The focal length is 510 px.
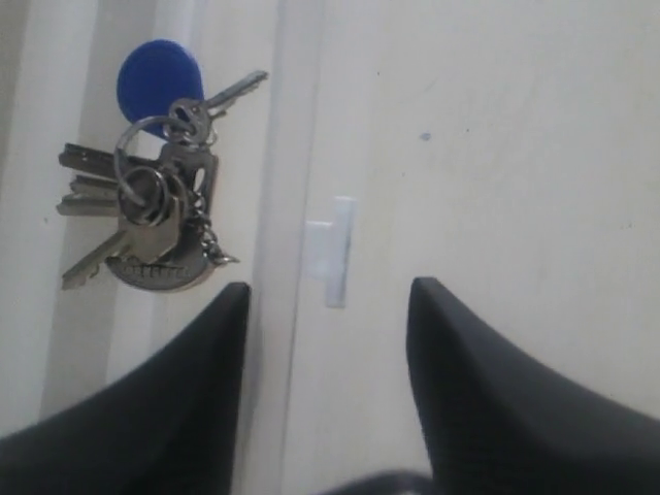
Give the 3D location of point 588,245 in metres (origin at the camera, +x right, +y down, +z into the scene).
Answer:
(0.104, 0.009, 0.205)

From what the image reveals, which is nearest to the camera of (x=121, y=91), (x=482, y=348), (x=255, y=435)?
(x=482, y=348)

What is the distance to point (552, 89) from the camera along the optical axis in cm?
21.6

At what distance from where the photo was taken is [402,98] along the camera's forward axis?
0.766 feet

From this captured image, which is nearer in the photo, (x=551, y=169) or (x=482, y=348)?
(x=482, y=348)

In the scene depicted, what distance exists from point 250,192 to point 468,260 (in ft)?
0.354

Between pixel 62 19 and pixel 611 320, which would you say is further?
pixel 62 19

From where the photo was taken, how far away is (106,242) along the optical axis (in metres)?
0.163

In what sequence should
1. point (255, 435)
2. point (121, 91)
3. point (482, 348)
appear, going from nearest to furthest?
point (482, 348)
point (121, 91)
point (255, 435)

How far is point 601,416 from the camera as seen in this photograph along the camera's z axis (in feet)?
0.237

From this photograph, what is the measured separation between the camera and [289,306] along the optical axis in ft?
0.775

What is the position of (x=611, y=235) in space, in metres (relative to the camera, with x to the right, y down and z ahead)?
(0.112, 0.004, 0.203)

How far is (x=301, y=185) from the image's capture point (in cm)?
24.2

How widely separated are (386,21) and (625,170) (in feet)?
0.403

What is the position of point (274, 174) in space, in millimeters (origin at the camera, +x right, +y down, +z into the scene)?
(-26, -24, 246)

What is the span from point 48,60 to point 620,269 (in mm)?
307

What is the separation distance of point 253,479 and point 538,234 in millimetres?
164

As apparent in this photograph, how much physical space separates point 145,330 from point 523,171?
0.193m

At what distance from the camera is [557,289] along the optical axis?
20.6cm

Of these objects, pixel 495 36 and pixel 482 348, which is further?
pixel 495 36

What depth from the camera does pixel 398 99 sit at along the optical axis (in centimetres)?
23.4

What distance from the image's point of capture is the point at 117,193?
0.160 metres
